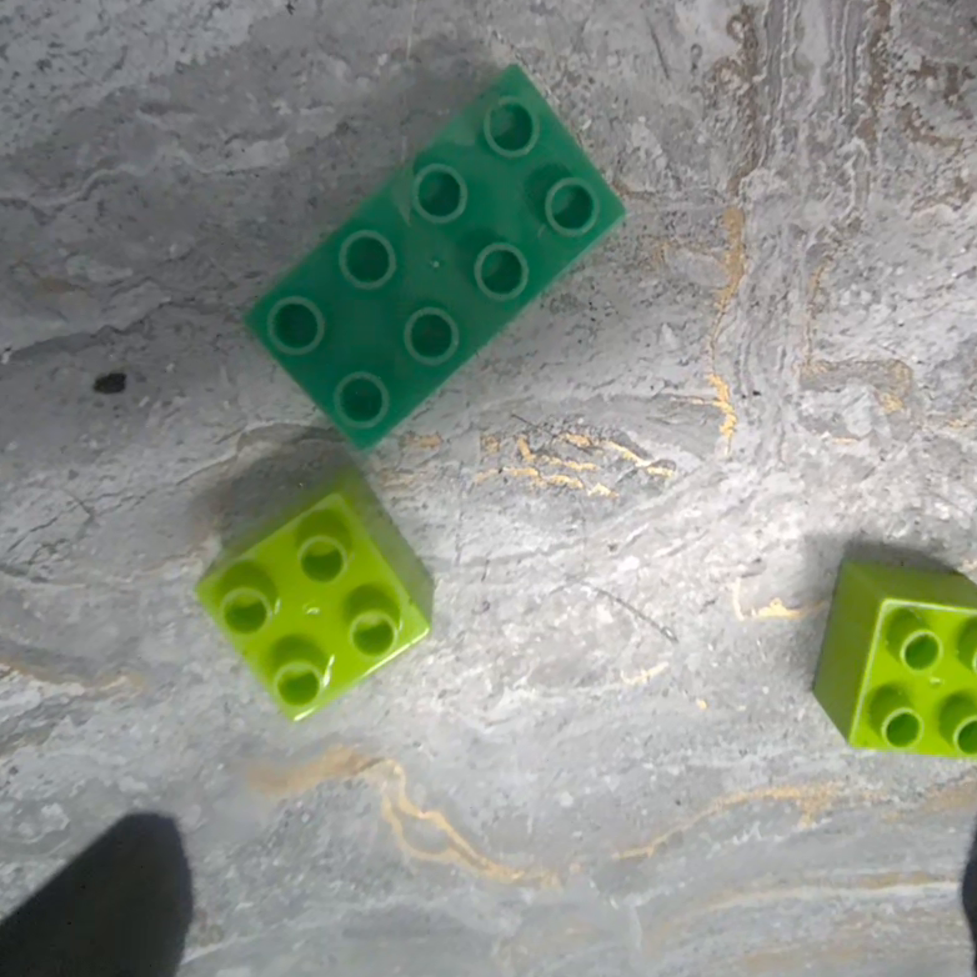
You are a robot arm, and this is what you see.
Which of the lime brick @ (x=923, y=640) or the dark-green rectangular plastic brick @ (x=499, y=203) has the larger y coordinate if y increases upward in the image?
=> the dark-green rectangular plastic brick
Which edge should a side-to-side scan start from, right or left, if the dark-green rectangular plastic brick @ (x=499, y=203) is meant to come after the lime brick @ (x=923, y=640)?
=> right
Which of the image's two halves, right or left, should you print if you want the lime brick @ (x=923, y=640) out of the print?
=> left
